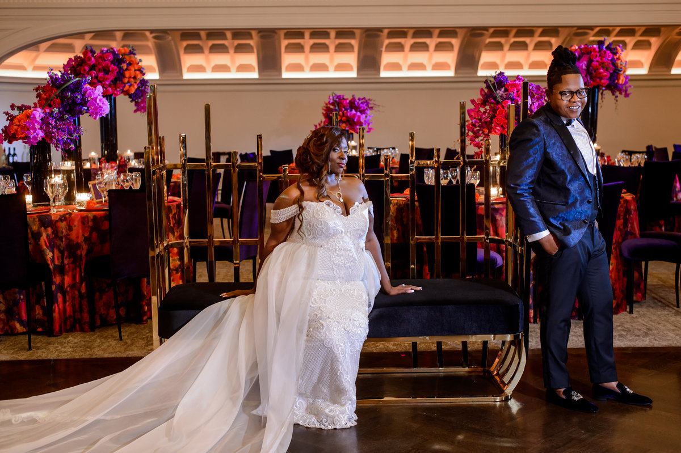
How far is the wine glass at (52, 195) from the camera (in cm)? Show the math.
Edges: (49, 177), (53, 212)
True span ≈ 27.7 cm
Span in the image = √((53 − 49)² + (212 − 177)²) = 35 px
Focal length ≈ 650 px
Distance from the camera = focal length × true span / span in the image = 650 × 27.7 / 35 = 514.4 cm
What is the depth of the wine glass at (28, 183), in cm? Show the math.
Edges: (28, 172), (28, 193)
True span ≈ 20.0 cm
Span in the image = 193 − 172 = 21 px
Distance from the camera = focal length × true span / span in the image = 650 × 20.0 / 21 = 619.0 cm
